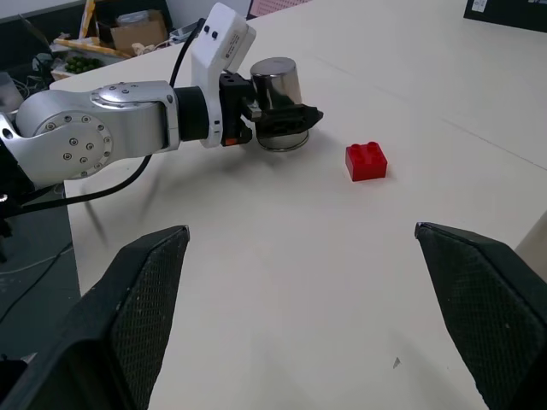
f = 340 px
Point to a steel cup. It may not be in the frame, in which case answer "missing". (277, 104)
Am I right that the spot at pixel (291, 73) is closer to the camera than the spot at pixel (251, 378), or not? Write 1 for yes and 0 for no. 0
is the spot at pixel (132, 354) behind the spot at pixel (154, 163) depth-wise
Write 1 for yes and 0 for no. 0
